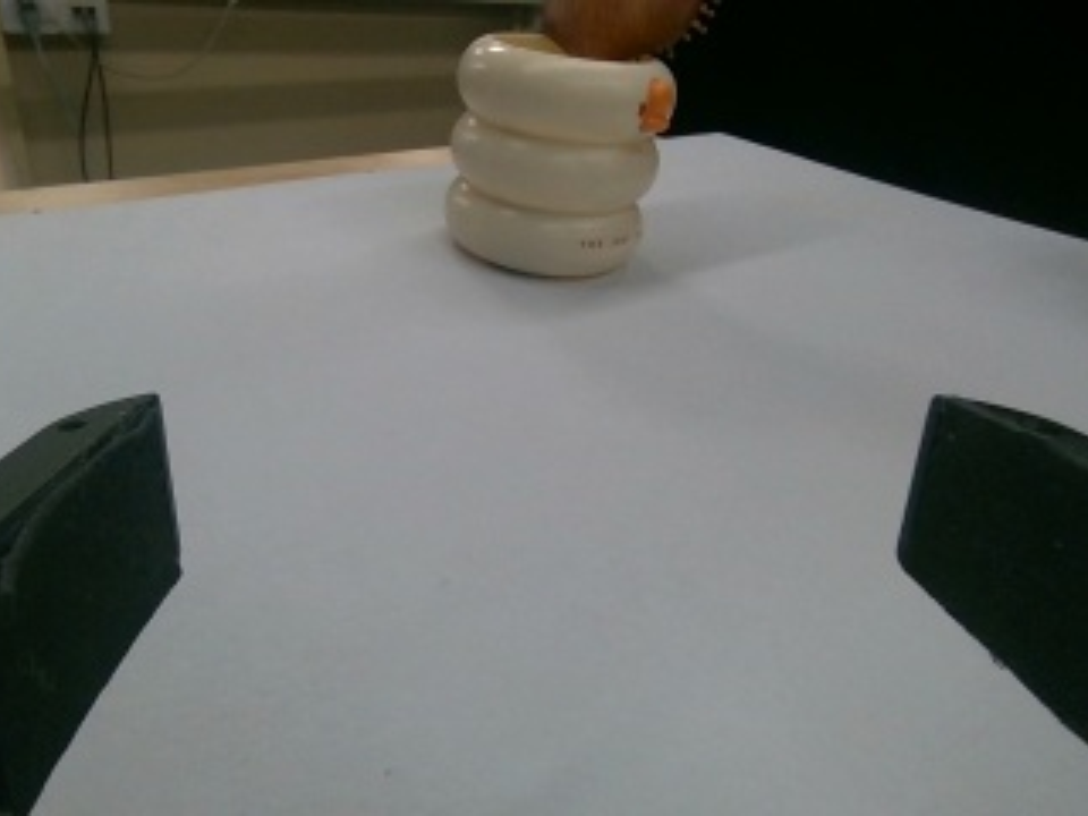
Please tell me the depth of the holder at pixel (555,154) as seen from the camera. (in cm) 33.1 cm
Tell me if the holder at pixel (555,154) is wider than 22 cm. no
